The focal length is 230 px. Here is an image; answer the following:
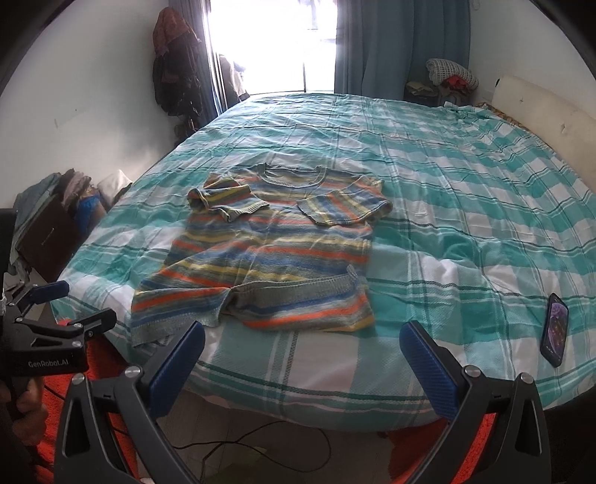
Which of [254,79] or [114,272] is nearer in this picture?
[114,272]

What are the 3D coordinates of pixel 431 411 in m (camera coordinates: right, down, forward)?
(0.164, 0.195, 0.203)

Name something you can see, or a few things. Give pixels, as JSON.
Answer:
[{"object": "window", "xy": [276, 45]}]

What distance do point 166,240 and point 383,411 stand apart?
0.470 meters

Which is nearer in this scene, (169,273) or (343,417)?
(343,417)

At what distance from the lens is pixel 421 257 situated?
0.347 meters

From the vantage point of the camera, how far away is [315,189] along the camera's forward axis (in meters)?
0.494

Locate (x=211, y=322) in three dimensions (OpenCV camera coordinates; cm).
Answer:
(-12.2, 9.0, 28.4)

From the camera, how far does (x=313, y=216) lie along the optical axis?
42.4 centimetres

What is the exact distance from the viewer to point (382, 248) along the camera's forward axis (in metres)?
0.357

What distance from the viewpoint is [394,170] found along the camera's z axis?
1.826 ft

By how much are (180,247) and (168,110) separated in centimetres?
244.8

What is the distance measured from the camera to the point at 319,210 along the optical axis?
1.446 ft

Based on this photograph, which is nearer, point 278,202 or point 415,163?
point 278,202

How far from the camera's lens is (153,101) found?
162.1 cm

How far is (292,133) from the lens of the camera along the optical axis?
0.760 meters

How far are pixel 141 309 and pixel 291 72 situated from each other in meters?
3.035

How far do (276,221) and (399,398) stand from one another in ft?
1.144
